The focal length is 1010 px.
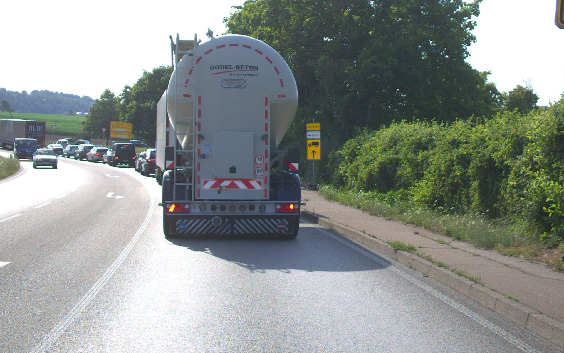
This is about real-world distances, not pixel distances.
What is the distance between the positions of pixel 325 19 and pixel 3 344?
133 ft

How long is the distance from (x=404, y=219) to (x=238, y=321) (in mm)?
14045

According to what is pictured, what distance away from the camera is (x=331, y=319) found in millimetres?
9485

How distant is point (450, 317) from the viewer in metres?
9.82

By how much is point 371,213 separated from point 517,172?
22.5 ft

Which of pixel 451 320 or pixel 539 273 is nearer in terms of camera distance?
pixel 451 320

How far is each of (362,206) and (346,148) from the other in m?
16.9

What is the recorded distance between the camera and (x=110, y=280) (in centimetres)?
1224

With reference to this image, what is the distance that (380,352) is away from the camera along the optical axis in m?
8.00

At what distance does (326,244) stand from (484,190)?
443 cm

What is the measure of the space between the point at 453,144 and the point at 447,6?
75.2 ft

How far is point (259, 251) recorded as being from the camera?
16292 mm

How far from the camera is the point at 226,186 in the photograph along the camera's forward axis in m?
18.0

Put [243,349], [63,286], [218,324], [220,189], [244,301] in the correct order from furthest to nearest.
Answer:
1. [220,189]
2. [63,286]
3. [244,301]
4. [218,324]
5. [243,349]

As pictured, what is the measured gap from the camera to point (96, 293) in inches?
433

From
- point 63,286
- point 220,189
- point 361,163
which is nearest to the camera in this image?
point 63,286

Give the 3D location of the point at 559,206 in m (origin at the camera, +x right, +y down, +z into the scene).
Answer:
(4.46, 0.53, 16.07)

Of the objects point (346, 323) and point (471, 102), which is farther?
point (471, 102)

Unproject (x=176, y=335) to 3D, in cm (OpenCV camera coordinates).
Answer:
(-89, 138, 862)

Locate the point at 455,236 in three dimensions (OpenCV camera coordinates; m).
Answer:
(3.17, 1.13, 18.17)

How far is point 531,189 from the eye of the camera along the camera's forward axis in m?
17.8

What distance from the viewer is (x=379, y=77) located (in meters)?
44.3

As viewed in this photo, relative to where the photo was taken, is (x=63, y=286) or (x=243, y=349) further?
(x=63, y=286)
